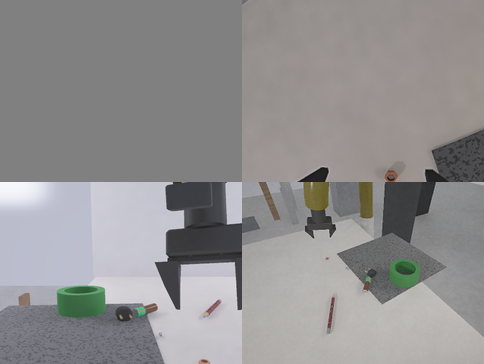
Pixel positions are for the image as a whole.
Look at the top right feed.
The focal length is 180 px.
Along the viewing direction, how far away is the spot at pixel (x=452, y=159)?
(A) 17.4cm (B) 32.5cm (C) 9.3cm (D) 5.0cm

A

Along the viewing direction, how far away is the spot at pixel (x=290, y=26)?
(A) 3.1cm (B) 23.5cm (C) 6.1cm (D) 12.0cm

B

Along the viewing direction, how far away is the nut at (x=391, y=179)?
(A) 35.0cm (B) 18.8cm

B

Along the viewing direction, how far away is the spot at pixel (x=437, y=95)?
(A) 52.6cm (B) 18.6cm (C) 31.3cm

B

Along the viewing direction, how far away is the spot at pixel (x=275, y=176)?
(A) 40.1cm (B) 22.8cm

B

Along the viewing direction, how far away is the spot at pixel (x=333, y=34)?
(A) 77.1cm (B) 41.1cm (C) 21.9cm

C

